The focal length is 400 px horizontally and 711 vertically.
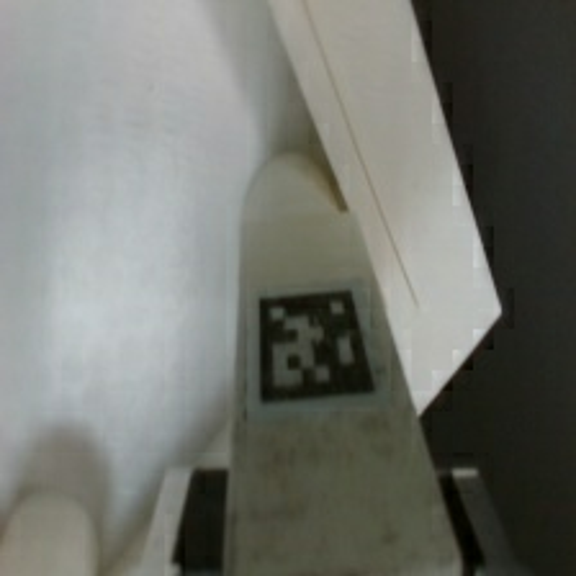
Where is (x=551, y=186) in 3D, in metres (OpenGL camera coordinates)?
(0.094, 0.020, -0.148)

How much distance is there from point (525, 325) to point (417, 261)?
7.3cm

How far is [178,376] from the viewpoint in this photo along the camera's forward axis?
0.148 metres

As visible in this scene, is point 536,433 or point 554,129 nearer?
point 554,129

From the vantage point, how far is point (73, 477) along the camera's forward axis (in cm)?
14.9

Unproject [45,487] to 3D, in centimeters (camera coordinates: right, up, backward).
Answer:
(-9.0, -4.2, -14.9)

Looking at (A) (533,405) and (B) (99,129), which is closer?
(B) (99,129)

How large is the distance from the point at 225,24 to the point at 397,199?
0.188ft

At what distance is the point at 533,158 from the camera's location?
0.472ft

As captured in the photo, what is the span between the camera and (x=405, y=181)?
0.113 m

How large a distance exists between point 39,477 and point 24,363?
0.086 ft

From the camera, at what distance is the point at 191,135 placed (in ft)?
0.413

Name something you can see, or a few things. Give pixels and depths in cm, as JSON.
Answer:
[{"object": "leg", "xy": [397, 181], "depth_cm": 11.3}, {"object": "tray", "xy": [117, 232], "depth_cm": 13.2}]

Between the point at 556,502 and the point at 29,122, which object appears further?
the point at 556,502

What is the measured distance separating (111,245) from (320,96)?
7.4 cm

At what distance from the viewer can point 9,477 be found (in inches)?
5.91

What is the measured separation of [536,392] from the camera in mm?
172

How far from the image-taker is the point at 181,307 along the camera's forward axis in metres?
0.141
